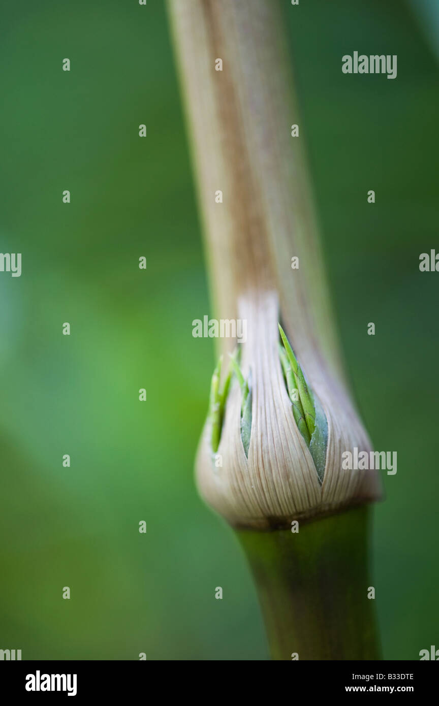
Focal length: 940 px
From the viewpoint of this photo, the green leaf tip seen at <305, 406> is 98 millimetres away.
